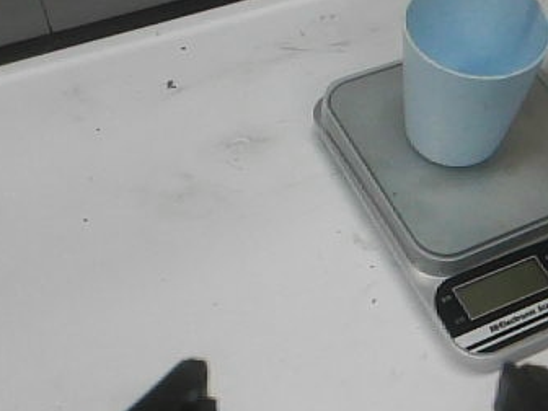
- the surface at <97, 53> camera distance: 22 inches.
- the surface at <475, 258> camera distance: 17 inches.
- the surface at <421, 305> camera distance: 17 inches.
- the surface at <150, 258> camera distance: 18 inches.
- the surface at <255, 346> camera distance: 17 inches.
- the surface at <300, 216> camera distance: 19 inches.
